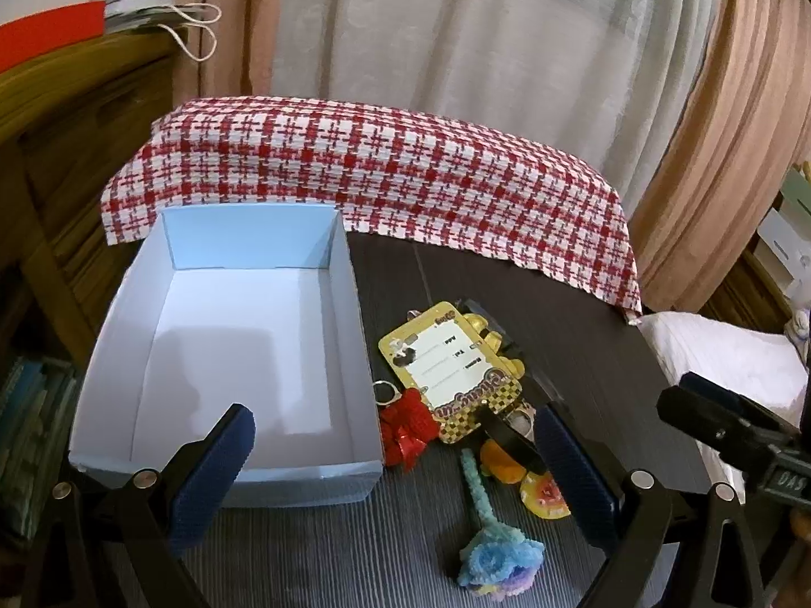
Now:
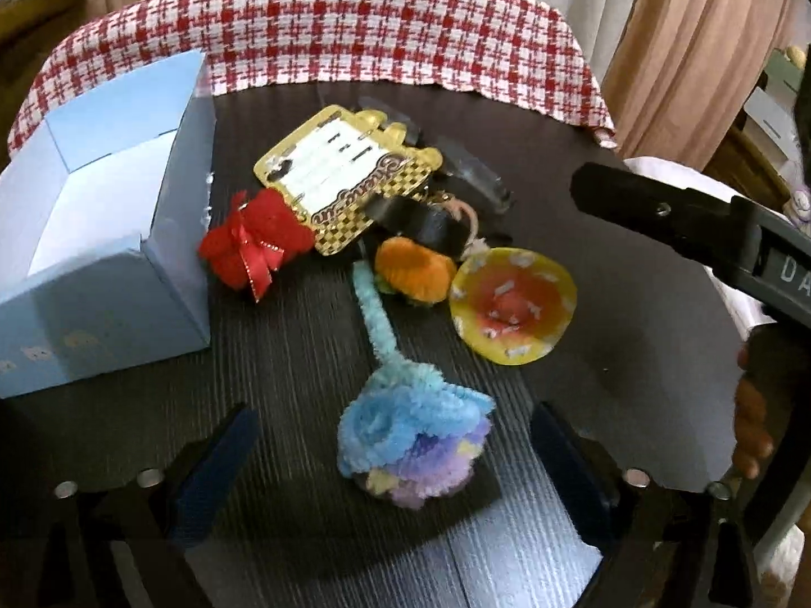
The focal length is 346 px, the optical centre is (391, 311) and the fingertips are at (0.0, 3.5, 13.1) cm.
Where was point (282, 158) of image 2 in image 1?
[405, 345]
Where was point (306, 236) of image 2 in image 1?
[435, 429]
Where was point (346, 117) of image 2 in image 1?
[458, 320]
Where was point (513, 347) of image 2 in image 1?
[553, 509]
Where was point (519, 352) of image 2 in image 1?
[556, 512]
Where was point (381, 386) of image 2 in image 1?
[490, 539]
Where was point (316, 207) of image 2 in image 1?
[438, 402]
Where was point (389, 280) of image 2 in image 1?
[489, 469]
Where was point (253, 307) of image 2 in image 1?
[395, 474]
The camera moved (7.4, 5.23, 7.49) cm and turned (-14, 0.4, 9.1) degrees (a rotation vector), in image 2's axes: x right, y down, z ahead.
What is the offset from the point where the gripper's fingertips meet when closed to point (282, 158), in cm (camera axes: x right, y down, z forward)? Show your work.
Same point in image 1: (405, 345)
Lens distortion: too large to triangulate
Depth ≈ 18.6 cm
Right of the camera ≈ -6.5 cm
Down from the camera ≈ -9.2 cm
From the fingertips = (right, down, depth) - fingertips = (-6.5, -9.2, 18.6) - (0.0, 3.5, 13.1) = (-6.5, -12.7, 5.5) cm
Is that point where the fingertips would close? no
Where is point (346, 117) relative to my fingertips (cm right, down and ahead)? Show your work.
Same point in image 1: (458, 320)
Lens distortion: too large to triangulate
Depth ≈ 18.4 cm
Right of the camera ≈ -2.7 cm
Down from the camera ≈ -11.7 cm
From the fingertips = (right, down, depth) - fingertips = (-2.7, -11.7, 18.4) - (0.0, 3.5, 13.1) = (-2.7, -15.2, 5.3) cm
Is that point where the fingertips would close? no
